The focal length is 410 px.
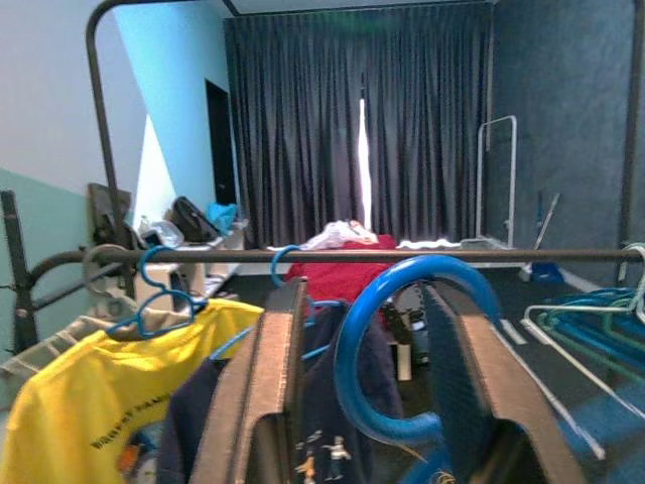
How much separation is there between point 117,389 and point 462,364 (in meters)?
0.543

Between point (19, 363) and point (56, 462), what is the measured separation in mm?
124

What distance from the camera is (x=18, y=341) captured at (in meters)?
0.501

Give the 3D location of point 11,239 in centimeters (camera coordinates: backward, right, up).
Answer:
(-47.9, -36.8, -0.3)

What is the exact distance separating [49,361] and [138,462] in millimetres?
172

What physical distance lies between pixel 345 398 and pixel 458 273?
44 mm

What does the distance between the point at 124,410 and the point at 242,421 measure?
544mm

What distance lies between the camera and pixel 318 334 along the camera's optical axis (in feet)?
1.771

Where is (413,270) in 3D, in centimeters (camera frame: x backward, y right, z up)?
(-10.6, 2.4, -0.9)

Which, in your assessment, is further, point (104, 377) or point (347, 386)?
point (104, 377)

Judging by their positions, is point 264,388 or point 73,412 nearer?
point 264,388

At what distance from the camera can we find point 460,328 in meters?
0.080

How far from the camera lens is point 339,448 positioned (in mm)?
544

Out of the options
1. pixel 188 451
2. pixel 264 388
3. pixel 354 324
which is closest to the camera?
pixel 264 388

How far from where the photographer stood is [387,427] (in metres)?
0.110

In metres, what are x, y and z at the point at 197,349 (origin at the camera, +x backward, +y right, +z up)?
(-0.566, -0.176, -0.157)

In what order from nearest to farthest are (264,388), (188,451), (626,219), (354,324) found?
(264,388)
(354,324)
(188,451)
(626,219)

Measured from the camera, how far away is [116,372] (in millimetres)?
506

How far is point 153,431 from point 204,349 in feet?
0.387

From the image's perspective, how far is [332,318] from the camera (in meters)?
0.547

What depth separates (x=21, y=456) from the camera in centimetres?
45.7

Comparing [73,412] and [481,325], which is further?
[73,412]

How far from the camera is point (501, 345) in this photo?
0.077 meters
